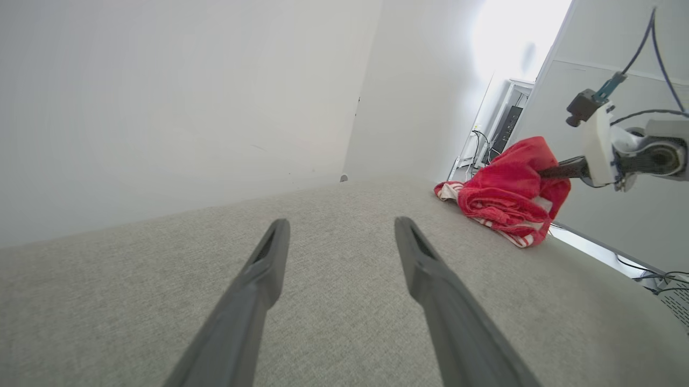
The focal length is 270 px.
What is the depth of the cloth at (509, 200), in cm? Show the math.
Real size ≈ 13.5 cm
Edge pixels: (490, 164), (532, 244)
Apparent size = √((532 - 490)² + (244 - 164)²) = 90 px
Depth = focal length · real size / apparent size = 270 · 13.5 / 90 = 40.5 cm
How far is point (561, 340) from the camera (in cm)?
21.2
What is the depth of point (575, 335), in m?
0.221
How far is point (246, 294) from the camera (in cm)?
6.9
